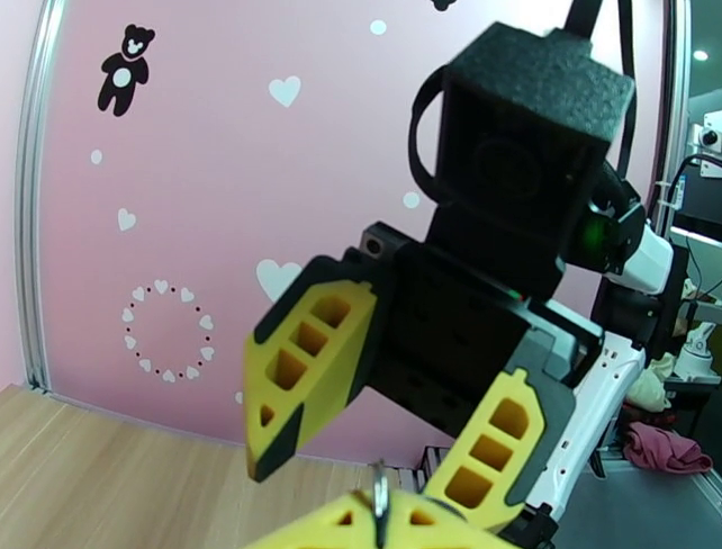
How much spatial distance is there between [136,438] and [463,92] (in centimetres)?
68.7

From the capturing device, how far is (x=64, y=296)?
699mm

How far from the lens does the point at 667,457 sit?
0.64m

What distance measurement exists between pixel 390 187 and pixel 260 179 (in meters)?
0.18

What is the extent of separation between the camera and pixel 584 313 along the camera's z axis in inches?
26.60

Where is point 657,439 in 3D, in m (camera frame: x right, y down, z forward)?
(0.524, 0.293, 0.671)

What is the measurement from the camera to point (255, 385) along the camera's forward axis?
13.4 cm

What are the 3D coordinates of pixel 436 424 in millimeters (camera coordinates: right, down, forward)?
(30, 60, 180)

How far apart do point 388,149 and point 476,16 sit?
0.762ft

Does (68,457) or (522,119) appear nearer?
(522,119)

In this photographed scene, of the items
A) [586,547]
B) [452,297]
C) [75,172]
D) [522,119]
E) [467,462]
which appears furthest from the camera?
[75,172]

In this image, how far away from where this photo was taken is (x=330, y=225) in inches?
25.63

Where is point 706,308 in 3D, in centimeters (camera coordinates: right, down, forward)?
(59.2, 5.8, 63.9)

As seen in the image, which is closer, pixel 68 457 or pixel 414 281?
pixel 414 281

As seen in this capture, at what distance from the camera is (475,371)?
166mm

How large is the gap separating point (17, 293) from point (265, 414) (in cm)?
80.4

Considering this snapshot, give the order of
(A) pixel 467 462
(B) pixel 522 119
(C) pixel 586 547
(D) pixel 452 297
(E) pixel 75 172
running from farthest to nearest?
(E) pixel 75 172, (C) pixel 586 547, (D) pixel 452 297, (A) pixel 467 462, (B) pixel 522 119

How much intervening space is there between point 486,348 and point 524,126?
85mm

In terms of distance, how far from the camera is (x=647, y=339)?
0.42 m

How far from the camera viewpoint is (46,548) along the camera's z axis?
357 mm

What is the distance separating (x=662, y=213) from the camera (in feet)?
1.97

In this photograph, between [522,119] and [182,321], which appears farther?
[182,321]

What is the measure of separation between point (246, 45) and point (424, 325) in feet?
1.91
